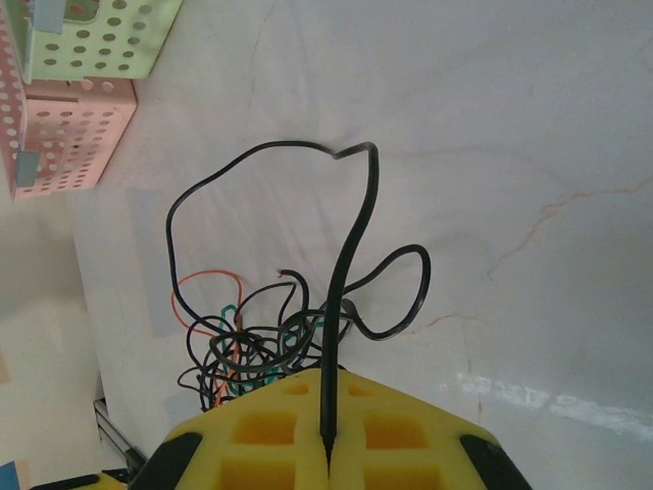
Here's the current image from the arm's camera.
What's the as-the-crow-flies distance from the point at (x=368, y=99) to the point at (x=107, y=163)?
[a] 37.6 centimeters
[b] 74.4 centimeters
[a]
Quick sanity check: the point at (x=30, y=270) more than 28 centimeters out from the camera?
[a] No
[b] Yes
[b]
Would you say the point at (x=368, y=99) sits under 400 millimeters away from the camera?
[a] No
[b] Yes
[b]
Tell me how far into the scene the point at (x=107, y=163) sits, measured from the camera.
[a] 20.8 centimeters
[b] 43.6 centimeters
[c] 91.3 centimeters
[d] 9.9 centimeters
[b]
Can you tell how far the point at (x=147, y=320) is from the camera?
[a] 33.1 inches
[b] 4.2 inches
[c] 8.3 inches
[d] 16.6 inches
[d]
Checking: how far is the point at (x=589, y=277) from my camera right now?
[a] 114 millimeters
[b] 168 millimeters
[a]
